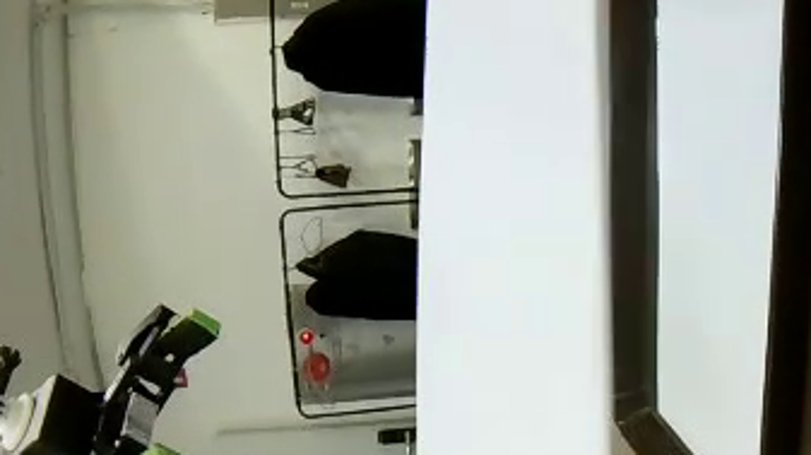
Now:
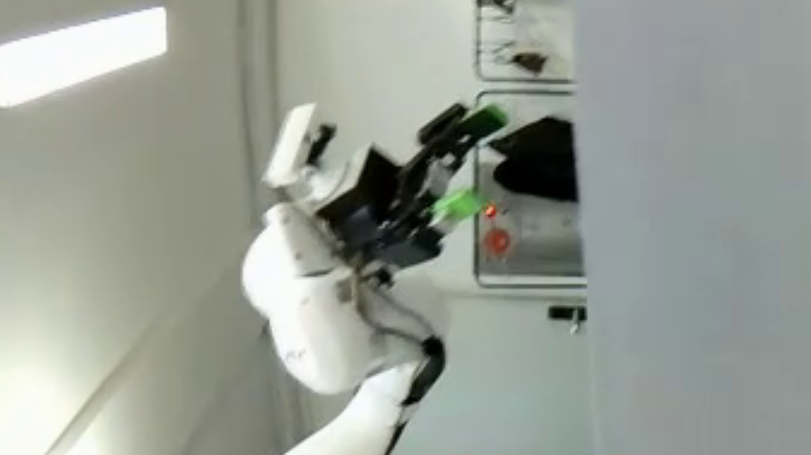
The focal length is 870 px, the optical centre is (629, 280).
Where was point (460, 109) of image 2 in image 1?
[164, 316]
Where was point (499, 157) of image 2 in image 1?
[308, 280]
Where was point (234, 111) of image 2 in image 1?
[34, 251]
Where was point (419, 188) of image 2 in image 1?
[117, 435]
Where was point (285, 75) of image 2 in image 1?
[85, 210]
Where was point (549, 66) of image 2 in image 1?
[355, 177]
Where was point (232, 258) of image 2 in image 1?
hidden
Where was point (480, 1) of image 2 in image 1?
[277, 113]
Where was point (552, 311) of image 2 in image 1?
[382, 436]
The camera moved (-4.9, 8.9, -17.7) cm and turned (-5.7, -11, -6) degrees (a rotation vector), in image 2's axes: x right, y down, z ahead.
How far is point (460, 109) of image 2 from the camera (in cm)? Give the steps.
In image 1: (164, 316)
Lens distortion: too large to triangulate
Depth by eye ≈ 71.0 cm
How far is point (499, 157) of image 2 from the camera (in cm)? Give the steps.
In image 1: (308, 280)
Lens distortion: too large to triangulate
Depth by eye ≈ 420.2 cm
